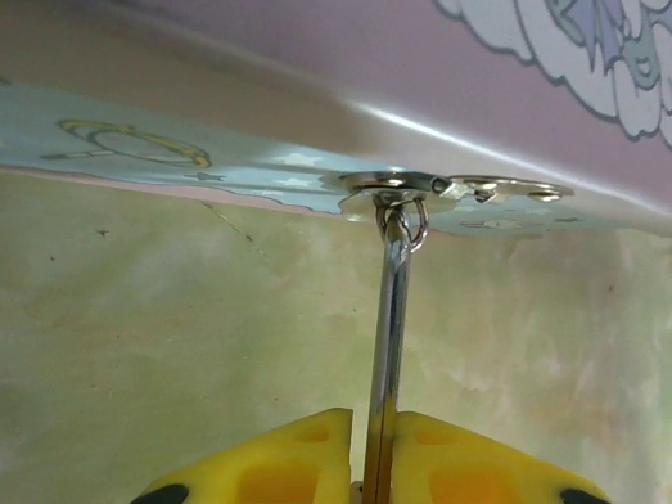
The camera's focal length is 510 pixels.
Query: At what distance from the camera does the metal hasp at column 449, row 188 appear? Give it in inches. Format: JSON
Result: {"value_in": 2.6}
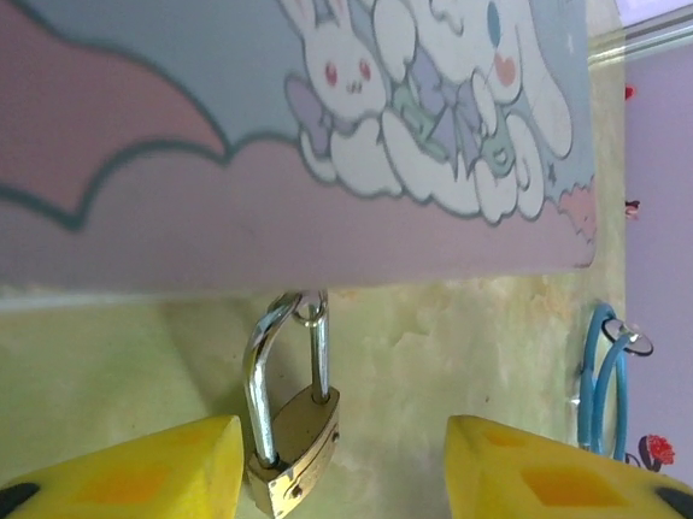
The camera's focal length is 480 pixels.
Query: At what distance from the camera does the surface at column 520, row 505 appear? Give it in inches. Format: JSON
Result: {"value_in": 2.4}
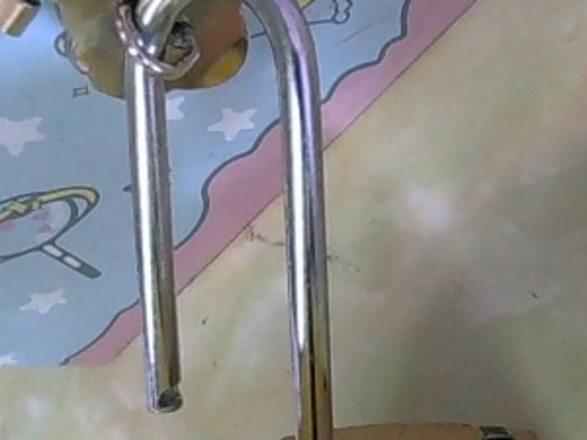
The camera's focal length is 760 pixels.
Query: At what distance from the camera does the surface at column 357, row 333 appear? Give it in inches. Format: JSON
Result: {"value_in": 4.6}
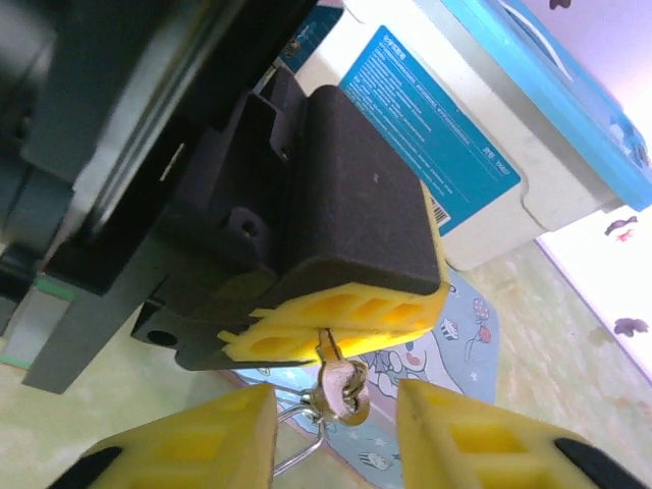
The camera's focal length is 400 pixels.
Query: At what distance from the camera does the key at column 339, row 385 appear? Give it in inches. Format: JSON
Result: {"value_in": 3.6}
